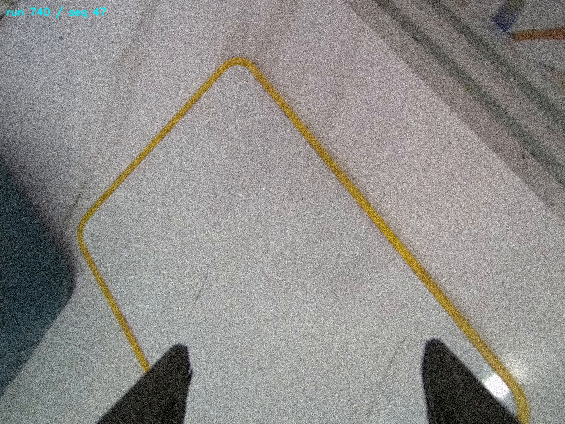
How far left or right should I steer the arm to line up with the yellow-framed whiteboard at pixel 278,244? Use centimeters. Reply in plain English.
The TCP must translate sideways to align with the yellow-framed whiteboard at pixel 278,244, by 1.9 cm to the left.
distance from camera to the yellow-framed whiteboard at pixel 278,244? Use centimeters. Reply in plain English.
Relative to the camera, the yellow-framed whiteboard at pixel 278,244 sits at a depth of 21.8 cm.
